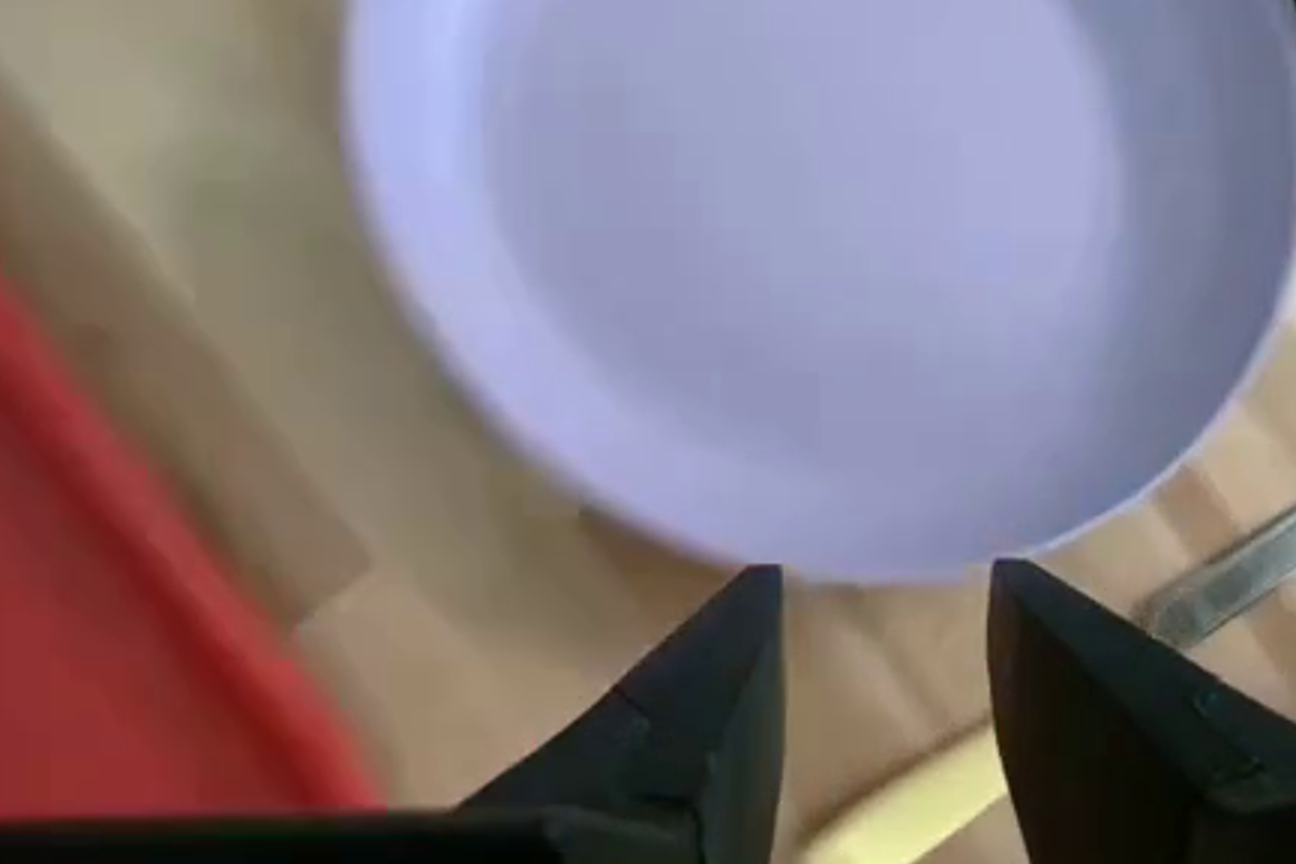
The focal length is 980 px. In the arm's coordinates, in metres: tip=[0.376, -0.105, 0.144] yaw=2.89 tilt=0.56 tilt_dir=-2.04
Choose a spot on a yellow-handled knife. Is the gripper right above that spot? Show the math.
Yellow-handled knife: pixel (1285, 553)
Where the gripper would land: (755, 612)
Gap right in the picture ~ 0.159 m
Gap up in the picture ~ 0.018 m
Picture right, in the arm's axes = (cos(yaw), sin(yaw)) = (cos(2.89), sin(2.89)) = (-0.969, 0.249)
Picture up, in the arm's axes = (-sin(yaw), cos(yaw)) = (-0.249, -0.969)
Move = gap right * picture right + gap up * picture up = 0.159 * (-0.969, 0.249) + 0.018 * (-0.249, -0.969) = (-0.159, 0.022) m
Goal = tip + move = (0.376, -0.105) + (-0.159, 0.022) = (0.217, -0.083) m
Length of the move = sqrt((-0.159)**2 + 0.022**2) = 0.161 m
Lined up (within 0.02 m)? 0.161 >= 0.02, so no
